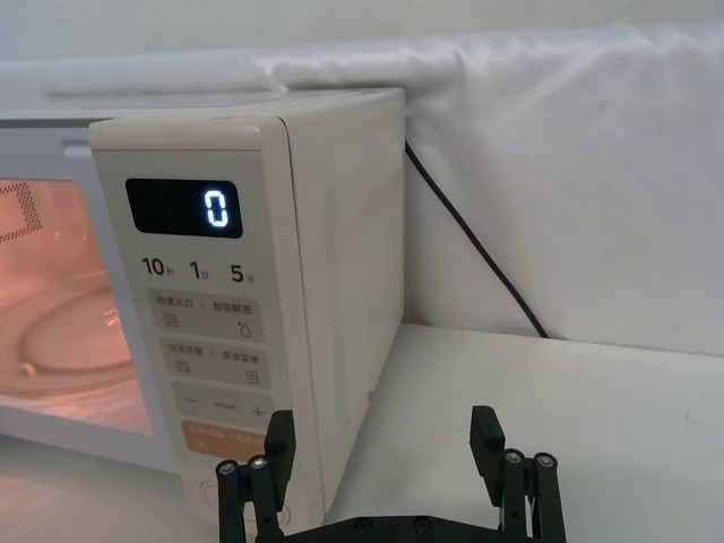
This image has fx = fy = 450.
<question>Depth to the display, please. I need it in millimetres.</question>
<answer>~187 millimetres</answer>
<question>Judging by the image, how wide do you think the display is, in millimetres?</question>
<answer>~24 millimetres</answer>
